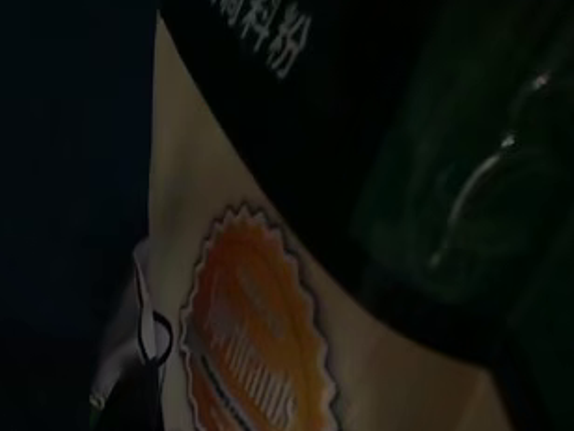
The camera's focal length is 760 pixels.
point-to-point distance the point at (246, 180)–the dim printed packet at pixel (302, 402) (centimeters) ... 1.9
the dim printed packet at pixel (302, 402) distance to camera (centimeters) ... 6.2
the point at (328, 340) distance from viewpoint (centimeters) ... 6.1
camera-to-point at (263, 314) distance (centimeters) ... 6.3
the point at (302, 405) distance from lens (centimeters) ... 6.2
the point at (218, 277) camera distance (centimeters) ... 6.6
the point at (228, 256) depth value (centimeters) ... 6.5
